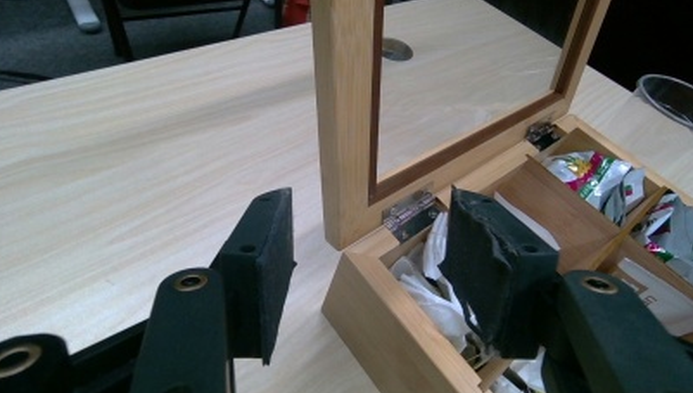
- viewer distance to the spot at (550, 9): 235 millimetres.
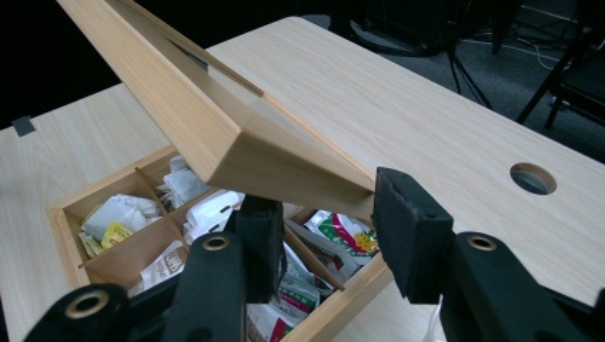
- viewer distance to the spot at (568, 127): 1293 millimetres.
